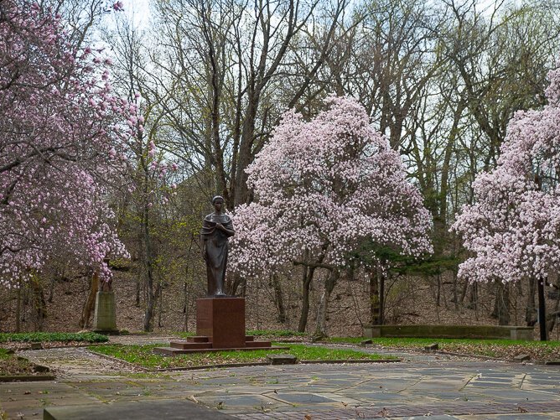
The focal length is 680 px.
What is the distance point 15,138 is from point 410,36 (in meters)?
19.9

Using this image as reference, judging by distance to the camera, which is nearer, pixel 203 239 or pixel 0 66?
pixel 0 66

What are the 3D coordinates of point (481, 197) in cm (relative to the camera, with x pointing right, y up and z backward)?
(609, 38, -2060)

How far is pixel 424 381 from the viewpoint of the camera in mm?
10416

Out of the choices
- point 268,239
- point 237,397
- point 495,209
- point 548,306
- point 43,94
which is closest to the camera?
point 237,397

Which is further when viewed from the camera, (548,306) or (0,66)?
(548,306)

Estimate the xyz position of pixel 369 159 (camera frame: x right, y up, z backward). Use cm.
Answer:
(308, 174, -2352)

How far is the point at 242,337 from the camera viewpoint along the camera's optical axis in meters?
16.7

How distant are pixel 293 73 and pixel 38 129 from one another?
17.6 metres

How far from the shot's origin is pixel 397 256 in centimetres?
2405

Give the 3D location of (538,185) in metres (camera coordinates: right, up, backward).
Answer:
(6.98, 0.66, -18.42)

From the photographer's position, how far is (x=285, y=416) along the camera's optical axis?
22.6ft

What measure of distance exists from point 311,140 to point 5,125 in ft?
44.6

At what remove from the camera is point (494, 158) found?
27034 mm

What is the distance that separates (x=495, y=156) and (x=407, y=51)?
6213 mm

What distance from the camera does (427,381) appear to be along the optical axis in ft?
34.6

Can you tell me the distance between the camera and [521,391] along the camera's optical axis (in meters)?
9.41

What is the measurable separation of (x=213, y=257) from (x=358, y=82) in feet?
44.3

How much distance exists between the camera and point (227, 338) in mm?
16596

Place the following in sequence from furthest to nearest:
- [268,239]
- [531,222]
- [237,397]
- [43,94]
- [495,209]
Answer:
[268,239], [495,209], [531,222], [43,94], [237,397]

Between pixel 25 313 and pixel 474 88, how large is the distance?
915 inches

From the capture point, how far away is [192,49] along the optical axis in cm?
2684
